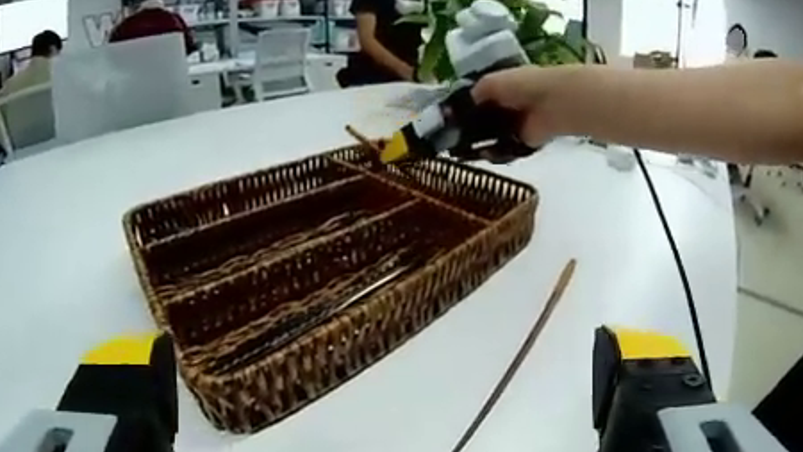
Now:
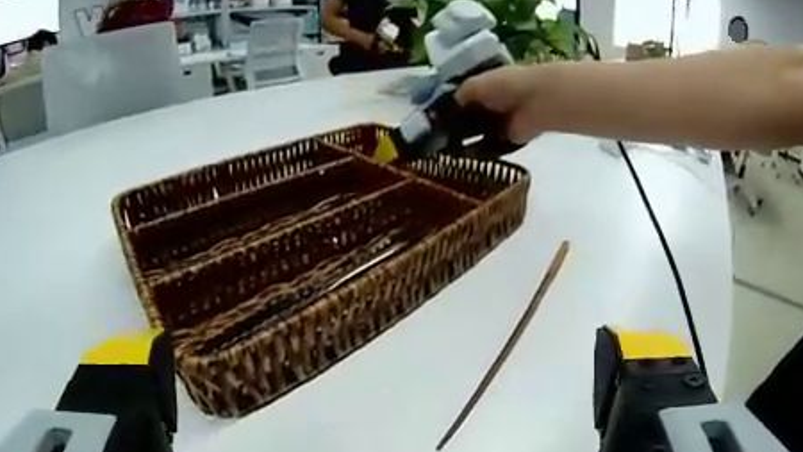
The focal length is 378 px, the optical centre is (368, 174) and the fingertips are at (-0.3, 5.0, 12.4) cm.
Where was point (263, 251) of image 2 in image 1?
[274, 269]
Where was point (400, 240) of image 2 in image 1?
[409, 259]
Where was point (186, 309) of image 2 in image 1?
[198, 327]
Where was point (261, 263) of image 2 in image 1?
[272, 282]
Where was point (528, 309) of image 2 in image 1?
[535, 327]
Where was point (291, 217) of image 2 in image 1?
[302, 234]
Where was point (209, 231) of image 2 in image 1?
[220, 249]
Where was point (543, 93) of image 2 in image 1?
[557, 94]
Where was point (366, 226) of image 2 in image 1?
[376, 244]
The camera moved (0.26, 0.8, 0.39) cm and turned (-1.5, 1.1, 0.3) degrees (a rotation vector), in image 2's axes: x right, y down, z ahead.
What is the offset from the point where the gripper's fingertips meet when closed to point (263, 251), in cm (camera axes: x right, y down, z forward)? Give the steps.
Same point in image 1: (274, 269)
Lens distortion: small
Without the rotation = (274, 269) rotated by (1.5, -1.1, -0.3) degrees = (267, 259)
Parallax in y = 259 - 251 = 8 px, too small to triangulate
Depth ~ 26.1 cm
Right of the camera ~ -7.6 cm
Down from the camera ~ 5.5 cm
Offset = (right, down, depth) - fingertips = (-7.6, 5.5, 26.1) - (-0.3, 5.0, 12.4) = (-7.3, 0.5, 13.7) cm
Would closing now pinch that exact spot? no
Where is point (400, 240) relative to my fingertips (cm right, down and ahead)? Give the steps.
Same point in image 1: (409, 259)
Lens distortion: small
Without the rotation = (409, 259) rotated by (1.5, -1.1, -0.3) degrees = (402, 248)
Parallax in y = 248 - 240 = 8 px, too small to triangulate
Depth ~ 33.1 cm
Right of the camera = (x - centre x) * depth / focal length = (400 - 368) * 33.1 / 378 = 2.8 cm
Down from the camera = (y - centre y) * depth / focal length = (240 - 174) * 33.1 / 378 = 5.8 cm
Offset = (right, down, depth) - fingertips = (2.8, 5.8, 33.1) - (-0.3, 5.0, 12.4) = (3.1, 0.8, 20.7) cm
Would closing now pinch that exact spot? no
